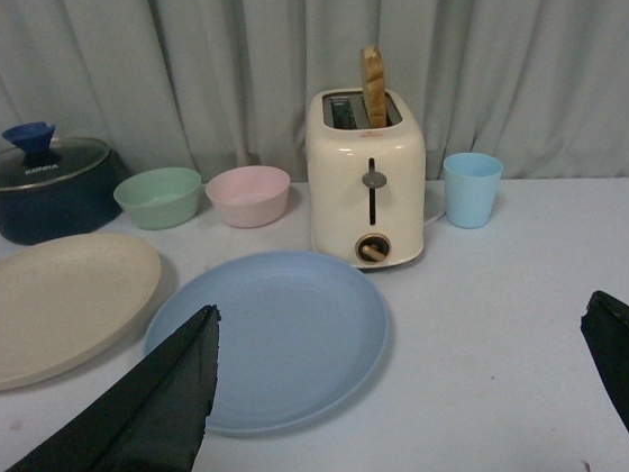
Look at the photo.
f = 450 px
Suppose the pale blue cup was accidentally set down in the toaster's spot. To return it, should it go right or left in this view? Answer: right
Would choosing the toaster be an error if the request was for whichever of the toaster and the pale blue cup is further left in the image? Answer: no
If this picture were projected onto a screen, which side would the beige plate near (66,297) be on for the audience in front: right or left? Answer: left
